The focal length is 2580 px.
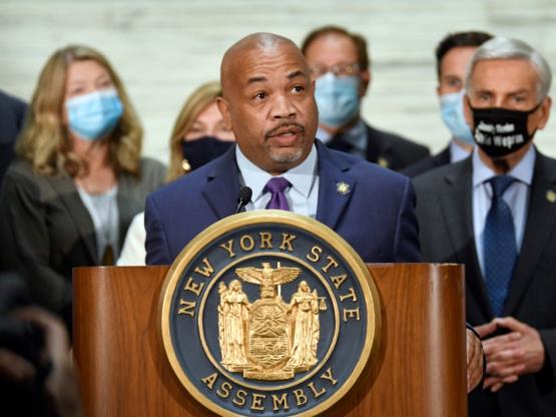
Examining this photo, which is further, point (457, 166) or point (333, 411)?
point (457, 166)

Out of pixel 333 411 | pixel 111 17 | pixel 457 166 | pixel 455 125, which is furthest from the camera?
pixel 111 17

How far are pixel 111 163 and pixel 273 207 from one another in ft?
15.2

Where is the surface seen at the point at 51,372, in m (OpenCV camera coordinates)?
(-0.24, 0.18, 2.79)

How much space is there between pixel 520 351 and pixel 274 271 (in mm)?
3009

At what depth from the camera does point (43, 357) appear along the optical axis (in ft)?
9.20

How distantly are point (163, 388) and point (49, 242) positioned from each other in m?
5.01

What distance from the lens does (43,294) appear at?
376 inches

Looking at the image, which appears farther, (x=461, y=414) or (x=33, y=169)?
(x=33, y=169)

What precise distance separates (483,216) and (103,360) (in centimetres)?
358

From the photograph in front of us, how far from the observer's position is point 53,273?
9.66 m

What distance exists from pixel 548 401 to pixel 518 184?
766mm

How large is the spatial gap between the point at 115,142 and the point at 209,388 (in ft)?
18.6

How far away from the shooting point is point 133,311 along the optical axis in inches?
192

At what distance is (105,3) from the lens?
12893 mm

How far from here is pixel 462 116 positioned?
10154 millimetres

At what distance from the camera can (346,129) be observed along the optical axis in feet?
34.8

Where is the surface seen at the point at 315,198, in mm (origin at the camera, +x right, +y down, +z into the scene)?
(83, -21, 5820)

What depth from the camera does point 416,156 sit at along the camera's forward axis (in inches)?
427

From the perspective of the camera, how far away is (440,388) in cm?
482

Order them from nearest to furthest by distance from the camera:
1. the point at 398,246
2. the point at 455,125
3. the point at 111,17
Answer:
the point at 398,246 < the point at 455,125 < the point at 111,17

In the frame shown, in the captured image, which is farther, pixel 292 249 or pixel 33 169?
pixel 33 169

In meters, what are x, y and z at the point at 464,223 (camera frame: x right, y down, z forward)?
(0.59, 0.05, 8.25)
